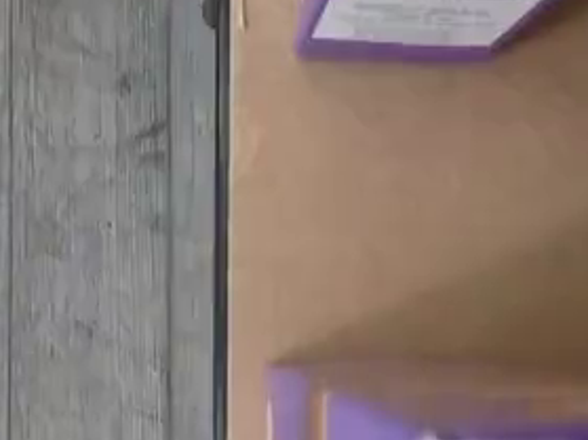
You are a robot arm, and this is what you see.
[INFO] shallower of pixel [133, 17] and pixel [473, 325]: pixel [473, 325]
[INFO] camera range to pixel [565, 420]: 122 millimetres
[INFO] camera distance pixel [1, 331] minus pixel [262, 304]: 60 millimetres
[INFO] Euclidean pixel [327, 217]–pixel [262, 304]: 27 millimetres
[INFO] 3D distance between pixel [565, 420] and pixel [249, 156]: 198 millimetres
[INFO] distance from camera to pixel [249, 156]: 313 millimetres
